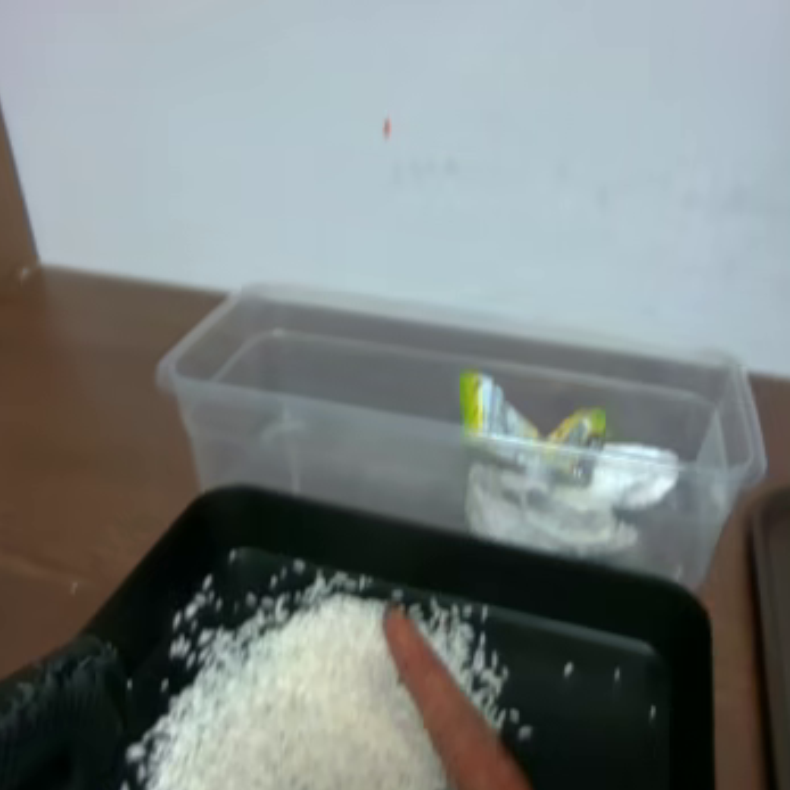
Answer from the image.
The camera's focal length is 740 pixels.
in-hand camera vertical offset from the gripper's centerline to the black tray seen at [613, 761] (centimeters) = 21.0 down
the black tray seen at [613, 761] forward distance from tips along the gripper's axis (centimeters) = 15.4
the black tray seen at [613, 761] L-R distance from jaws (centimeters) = 6.6 right
